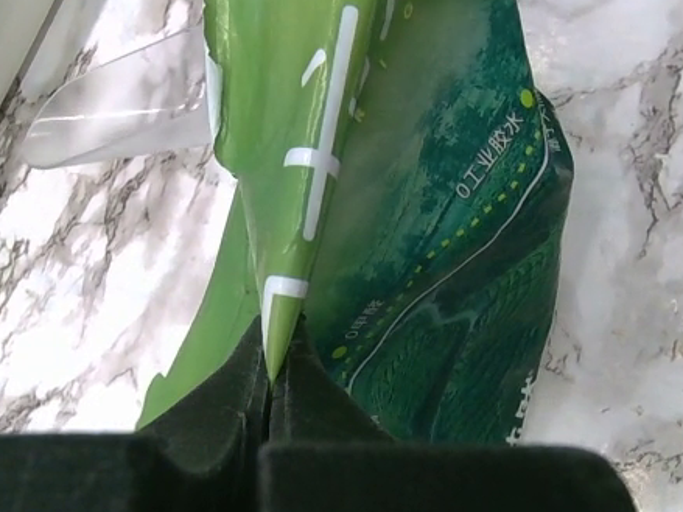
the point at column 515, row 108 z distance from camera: 16.4cm
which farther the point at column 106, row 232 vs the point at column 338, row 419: The point at column 106, row 232
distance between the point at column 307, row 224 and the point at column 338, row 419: 3.5cm
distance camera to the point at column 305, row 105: 10.8cm
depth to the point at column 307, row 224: 10.5cm
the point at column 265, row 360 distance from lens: 11.1cm
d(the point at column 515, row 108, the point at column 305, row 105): 7.7cm
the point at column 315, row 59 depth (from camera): 10.9cm
